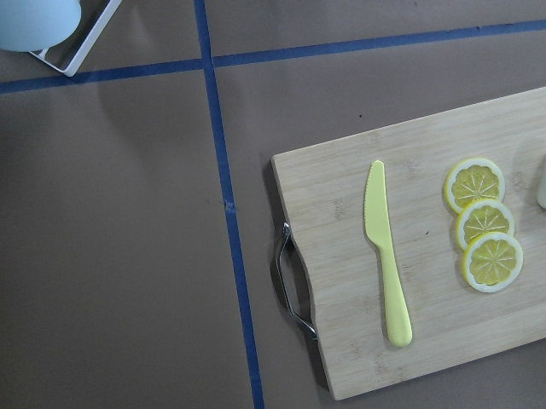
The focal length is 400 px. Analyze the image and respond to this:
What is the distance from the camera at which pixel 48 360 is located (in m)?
0.358

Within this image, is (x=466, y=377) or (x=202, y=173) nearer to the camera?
(x=202, y=173)

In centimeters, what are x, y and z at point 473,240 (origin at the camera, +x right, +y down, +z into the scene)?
(18.9, 3.2, 37.4)

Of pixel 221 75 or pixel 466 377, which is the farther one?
pixel 466 377

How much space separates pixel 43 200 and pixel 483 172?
40.6cm

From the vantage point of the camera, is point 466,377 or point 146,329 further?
point 466,377

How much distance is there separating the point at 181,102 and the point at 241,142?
6.6cm

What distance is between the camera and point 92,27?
35.5 cm

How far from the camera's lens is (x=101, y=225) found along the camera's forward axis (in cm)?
36.1

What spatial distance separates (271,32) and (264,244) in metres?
0.200

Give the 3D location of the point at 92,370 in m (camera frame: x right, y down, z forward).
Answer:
(-0.165, 0.150, 0.362)

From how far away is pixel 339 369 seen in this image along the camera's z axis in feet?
1.218

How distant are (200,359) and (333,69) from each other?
11.83 inches

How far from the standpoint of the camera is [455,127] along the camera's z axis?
0.375 meters

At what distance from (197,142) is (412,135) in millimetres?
201

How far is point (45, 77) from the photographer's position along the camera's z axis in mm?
355

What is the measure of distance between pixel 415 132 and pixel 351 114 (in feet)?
0.205

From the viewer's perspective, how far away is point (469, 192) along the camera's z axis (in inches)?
14.75

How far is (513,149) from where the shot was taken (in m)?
0.379

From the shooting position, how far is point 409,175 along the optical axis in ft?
1.220

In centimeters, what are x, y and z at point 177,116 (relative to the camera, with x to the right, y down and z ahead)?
(-8.9, -8.3, 36.5)
